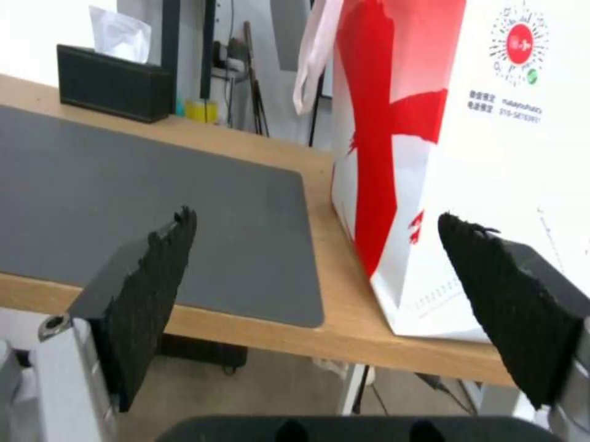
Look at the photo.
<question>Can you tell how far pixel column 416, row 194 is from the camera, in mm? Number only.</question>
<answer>244</answer>
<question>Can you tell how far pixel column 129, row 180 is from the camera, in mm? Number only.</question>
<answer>437</answer>
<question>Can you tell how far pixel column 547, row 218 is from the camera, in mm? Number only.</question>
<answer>242</answer>
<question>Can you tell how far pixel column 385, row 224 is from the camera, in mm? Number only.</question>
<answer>278</answer>
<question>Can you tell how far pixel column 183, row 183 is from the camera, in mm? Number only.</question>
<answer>464</answer>
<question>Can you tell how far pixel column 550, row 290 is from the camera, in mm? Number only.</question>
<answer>79</answer>
